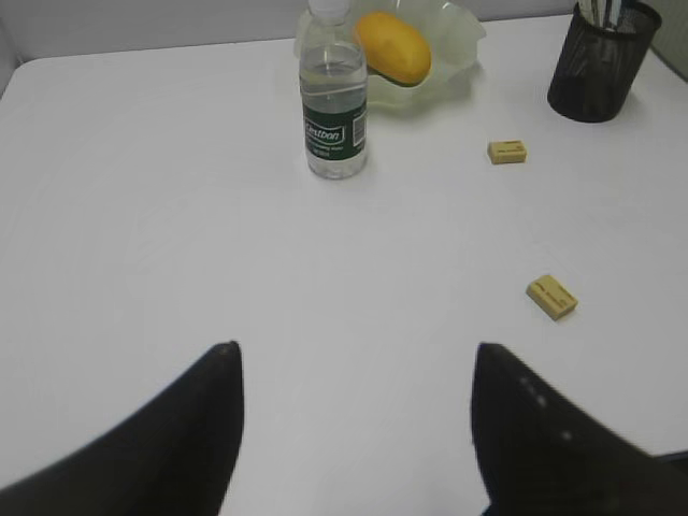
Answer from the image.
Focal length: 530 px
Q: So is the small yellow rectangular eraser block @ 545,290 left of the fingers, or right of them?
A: right
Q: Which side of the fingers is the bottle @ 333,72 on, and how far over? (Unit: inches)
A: 0.5 inches to the left
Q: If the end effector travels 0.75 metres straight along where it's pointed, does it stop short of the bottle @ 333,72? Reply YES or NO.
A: NO
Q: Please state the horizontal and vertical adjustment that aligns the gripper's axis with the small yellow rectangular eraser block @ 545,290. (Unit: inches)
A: 6.0 inches to the right, 4.4 inches down
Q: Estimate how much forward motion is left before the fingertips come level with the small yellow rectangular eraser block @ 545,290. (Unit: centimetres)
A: 26.7 centimetres
